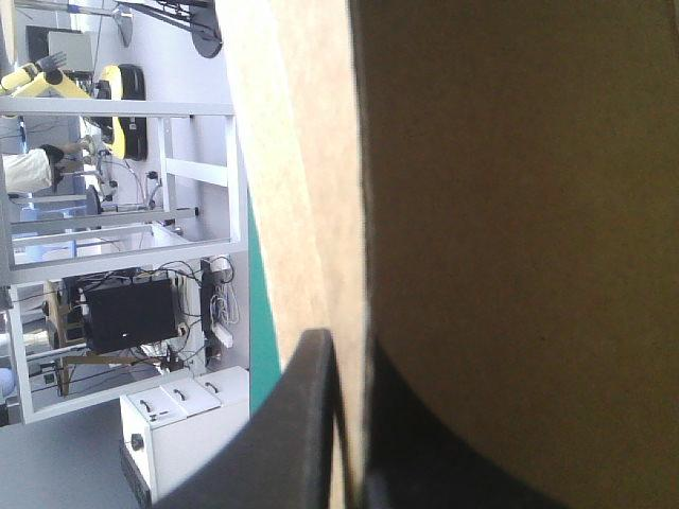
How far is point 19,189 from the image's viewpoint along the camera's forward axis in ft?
11.219

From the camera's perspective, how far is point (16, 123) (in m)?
3.700

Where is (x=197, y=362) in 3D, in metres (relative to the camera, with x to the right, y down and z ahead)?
(-0.677, 0.660, 2.594)

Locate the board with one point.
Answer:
(308,160)

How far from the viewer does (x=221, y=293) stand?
2552 mm

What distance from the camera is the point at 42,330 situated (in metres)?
2.811

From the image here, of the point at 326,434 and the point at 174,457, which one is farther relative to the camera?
the point at 174,457

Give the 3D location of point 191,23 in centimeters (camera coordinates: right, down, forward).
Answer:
(-68.0, -97.0, 250.1)

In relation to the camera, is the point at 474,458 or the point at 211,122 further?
the point at 211,122

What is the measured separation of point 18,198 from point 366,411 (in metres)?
4.017

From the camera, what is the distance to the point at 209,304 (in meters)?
2.561

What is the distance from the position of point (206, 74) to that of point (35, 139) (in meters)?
1.956

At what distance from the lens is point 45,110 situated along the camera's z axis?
1671 millimetres

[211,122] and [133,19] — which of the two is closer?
[211,122]

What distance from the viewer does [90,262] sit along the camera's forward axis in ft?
5.565

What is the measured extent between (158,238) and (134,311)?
489mm

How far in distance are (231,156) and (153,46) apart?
5.040 feet

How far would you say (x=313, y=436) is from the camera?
2.96 inches
